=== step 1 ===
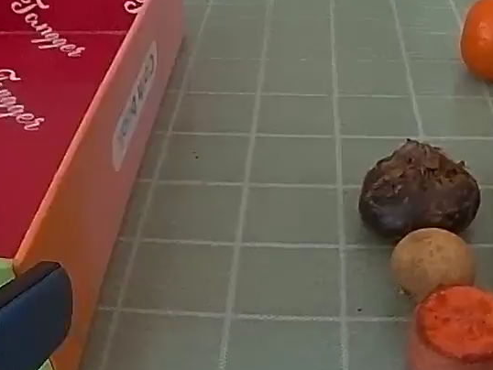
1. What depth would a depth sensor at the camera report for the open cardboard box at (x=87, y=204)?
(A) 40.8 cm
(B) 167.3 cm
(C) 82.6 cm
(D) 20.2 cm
D
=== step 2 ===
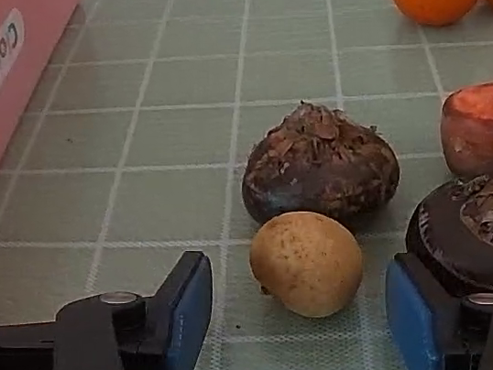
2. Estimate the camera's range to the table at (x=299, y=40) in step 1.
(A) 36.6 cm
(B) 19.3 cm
A
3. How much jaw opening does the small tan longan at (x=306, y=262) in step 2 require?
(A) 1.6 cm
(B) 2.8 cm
B
